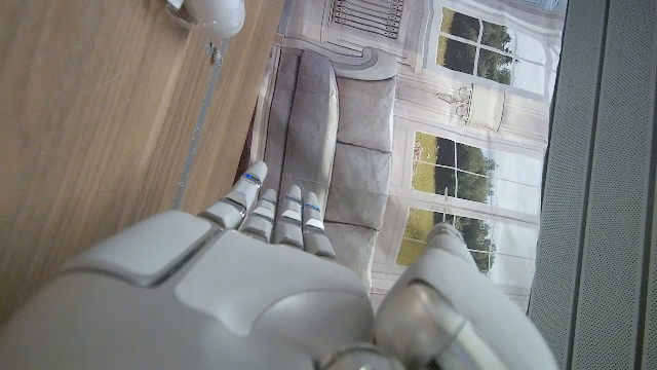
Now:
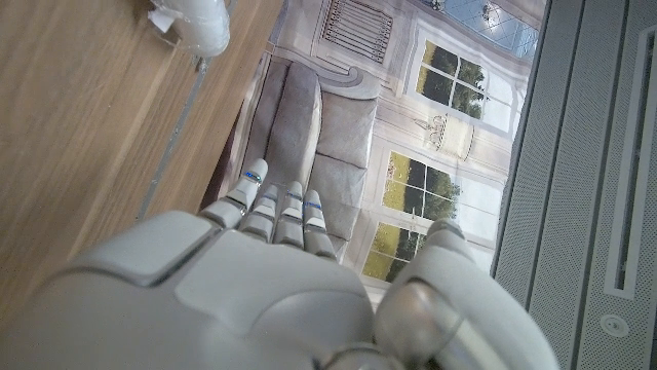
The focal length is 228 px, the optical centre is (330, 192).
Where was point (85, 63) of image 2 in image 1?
[98, 48]
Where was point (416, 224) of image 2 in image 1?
[450, 206]
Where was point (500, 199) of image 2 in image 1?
[541, 170]
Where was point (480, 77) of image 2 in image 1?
[507, 38]
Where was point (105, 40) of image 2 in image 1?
[116, 22]
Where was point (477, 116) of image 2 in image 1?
[507, 82]
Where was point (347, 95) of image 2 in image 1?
[363, 77]
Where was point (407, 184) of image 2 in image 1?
[436, 164]
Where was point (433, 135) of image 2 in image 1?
[460, 108]
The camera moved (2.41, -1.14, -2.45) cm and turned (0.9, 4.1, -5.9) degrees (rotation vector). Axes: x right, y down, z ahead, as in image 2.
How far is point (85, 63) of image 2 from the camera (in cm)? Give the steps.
Match in image 1: (98, 48)
Lens distortion: small, but non-square pixels can throw off triangulation
Depth by eye ≈ 14.9 cm
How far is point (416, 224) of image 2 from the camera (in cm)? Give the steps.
Match in image 1: (450, 206)
Lens distortion: small
Corrected for the turn = (450, 206) rotated by (-0.9, -4.1, 5.9) degrees = (428, 220)
Disparity in x = 428 - 416 = 12 px
Pixels from centre = 428 - 330 = 98 px
Depth = (focal length * move right - pixels from centre * move ahead) / disparity = (228 * 2.41 - 98 * (-2.45)) / 12 = (549.48 - (-240.1)) / 12 = 789.58 / 12 = 65.8 cm
